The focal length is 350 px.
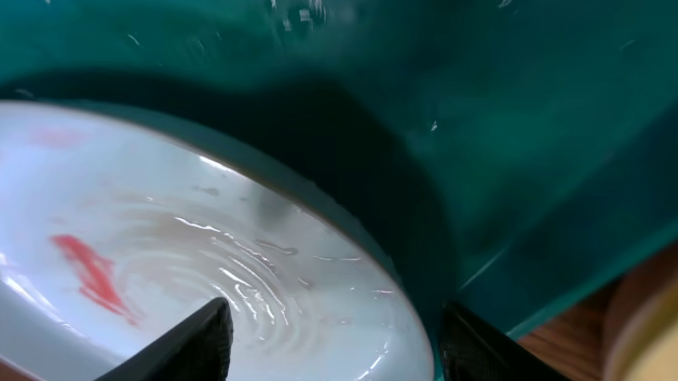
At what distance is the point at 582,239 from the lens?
91mm

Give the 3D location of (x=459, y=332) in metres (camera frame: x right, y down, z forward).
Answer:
(0.028, 0.033, 0.081)

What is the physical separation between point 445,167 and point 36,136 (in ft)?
0.372

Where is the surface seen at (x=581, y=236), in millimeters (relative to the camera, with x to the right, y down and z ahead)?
(63, 12, 92)

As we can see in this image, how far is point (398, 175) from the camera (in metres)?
0.097

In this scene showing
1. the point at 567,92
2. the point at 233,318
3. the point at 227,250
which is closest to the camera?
the point at 567,92

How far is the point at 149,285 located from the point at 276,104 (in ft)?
0.304

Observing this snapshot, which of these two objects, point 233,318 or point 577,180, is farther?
point 233,318

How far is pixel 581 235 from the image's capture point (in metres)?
0.092

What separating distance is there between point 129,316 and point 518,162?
0.161m

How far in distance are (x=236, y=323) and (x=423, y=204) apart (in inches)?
3.57

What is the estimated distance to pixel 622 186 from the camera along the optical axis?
8.5 cm

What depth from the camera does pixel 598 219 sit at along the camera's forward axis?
0.290 feet

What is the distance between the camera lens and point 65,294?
0.475ft

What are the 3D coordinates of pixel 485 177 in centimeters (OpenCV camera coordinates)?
(3.9, -0.3, 9.3)

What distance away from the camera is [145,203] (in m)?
0.107

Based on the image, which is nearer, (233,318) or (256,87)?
(256,87)

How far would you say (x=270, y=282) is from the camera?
0.120 metres

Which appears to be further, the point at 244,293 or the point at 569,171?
the point at 244,293

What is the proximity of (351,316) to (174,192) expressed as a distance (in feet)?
0.238

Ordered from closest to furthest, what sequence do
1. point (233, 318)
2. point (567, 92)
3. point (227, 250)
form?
1. point (567, 92)
2. point (227, 250)
3. point (233, 318)

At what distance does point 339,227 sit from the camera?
89mm

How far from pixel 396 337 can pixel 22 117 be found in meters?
0.133
